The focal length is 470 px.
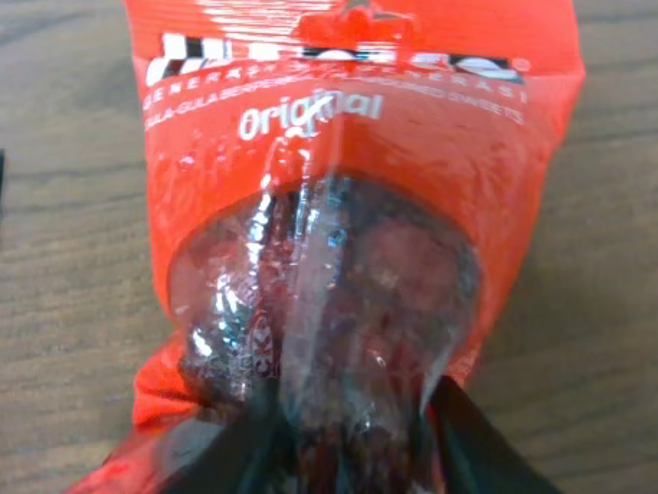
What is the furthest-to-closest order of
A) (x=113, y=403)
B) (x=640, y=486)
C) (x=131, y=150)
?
(x=131, y=150) → (x=113, y=403) → (x=640, y=486)

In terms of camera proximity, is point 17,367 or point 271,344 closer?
point 271,344

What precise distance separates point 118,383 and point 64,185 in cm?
7.0

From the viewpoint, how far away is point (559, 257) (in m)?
0.129

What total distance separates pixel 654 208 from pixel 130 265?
155mm

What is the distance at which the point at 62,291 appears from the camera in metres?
0.141

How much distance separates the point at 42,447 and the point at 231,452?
0.084 meters

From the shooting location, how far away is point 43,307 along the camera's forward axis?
13.9cm

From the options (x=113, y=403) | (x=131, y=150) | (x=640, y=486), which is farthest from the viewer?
(x=131, y=150)

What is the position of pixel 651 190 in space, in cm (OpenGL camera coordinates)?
(9.6, 1.7, -13.3)

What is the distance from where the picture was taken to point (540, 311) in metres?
0.123

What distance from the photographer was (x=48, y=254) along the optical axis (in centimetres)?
14.6

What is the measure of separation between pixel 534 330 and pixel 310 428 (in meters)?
0.074

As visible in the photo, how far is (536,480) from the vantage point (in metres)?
0.060

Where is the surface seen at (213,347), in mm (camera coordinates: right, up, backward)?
(-22, -19, -90)

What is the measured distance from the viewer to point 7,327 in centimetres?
13.8

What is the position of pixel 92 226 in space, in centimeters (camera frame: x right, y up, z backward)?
(-7.3, 0.6, -14.8)

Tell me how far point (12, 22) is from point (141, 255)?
0.411 ft

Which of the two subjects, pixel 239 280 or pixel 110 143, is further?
pixel 110 143

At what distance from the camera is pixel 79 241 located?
0.147m

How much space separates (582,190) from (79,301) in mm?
152

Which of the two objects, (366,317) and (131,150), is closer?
(366,317)

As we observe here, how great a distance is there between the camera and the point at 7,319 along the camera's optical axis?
0.456 ft
